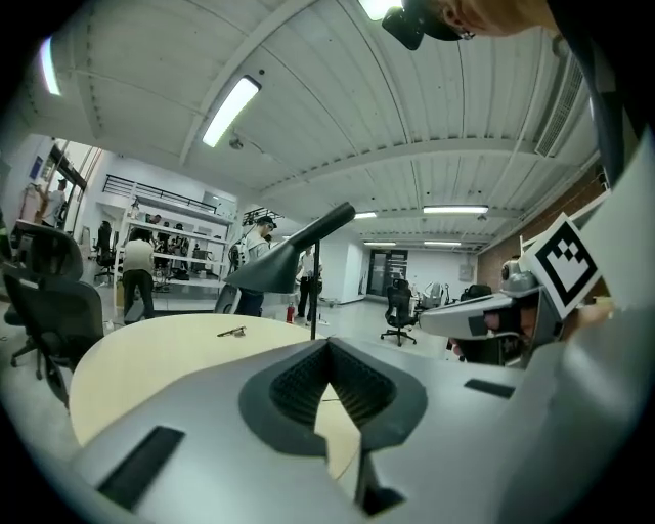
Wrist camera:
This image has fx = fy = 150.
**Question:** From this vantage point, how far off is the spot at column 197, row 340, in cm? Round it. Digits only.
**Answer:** 50

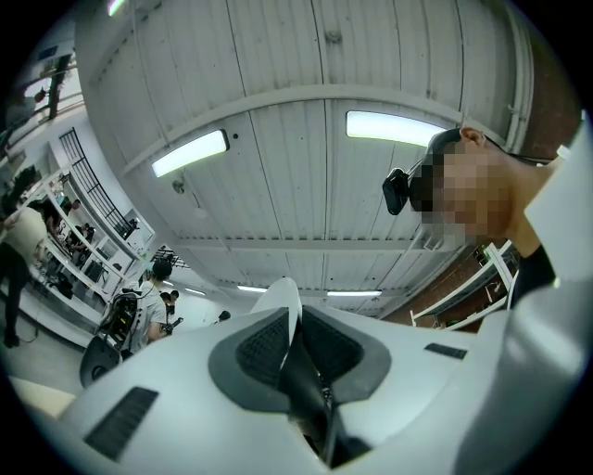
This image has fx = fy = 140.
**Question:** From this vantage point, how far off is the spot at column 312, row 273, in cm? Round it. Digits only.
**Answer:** 320

